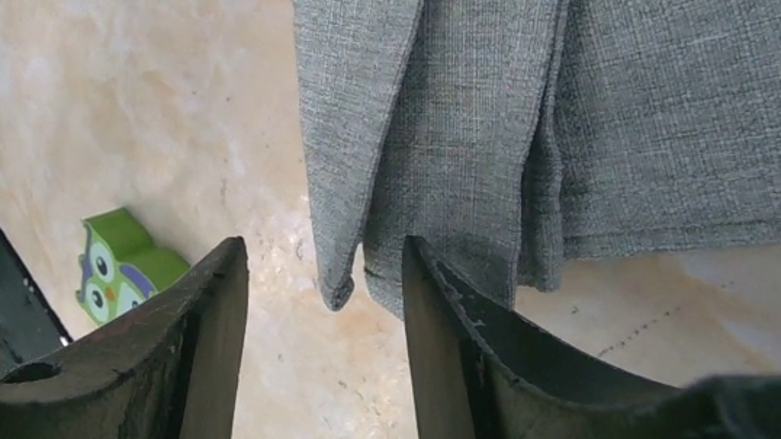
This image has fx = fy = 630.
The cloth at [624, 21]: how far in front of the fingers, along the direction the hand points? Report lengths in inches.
1.0

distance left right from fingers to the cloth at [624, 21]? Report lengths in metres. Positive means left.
-0.063

